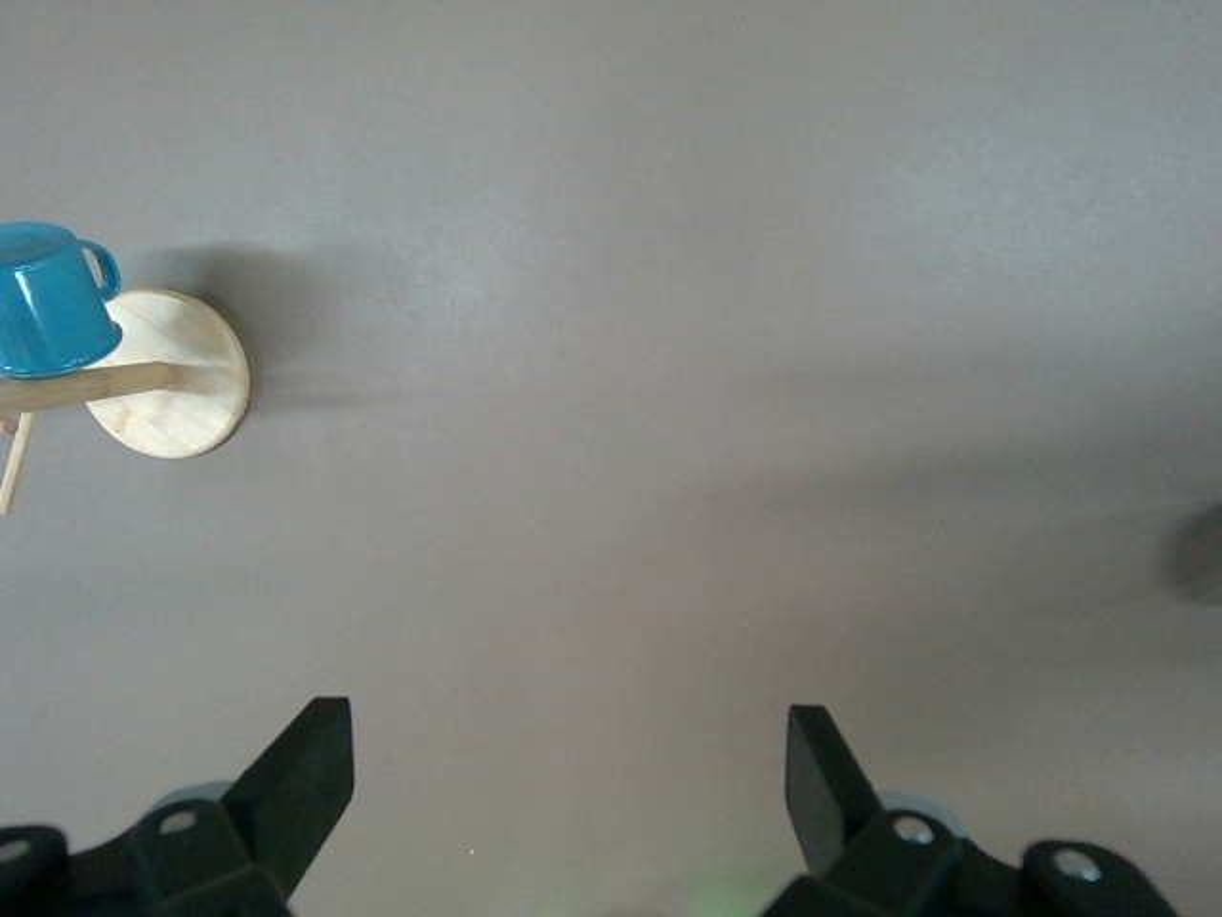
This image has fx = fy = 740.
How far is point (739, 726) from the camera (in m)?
0.64
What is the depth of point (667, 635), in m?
0.62
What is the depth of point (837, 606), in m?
0.61
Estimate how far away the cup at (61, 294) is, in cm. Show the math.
True span: about 8.5 cm
Edge pixels: (61, 228), (61, 373)
Span in the image = 373 - 228 = 145 px
Distance from the camera = focal length * true span / span in the image = 740 * 8.5 / 145 = 43.4 cm
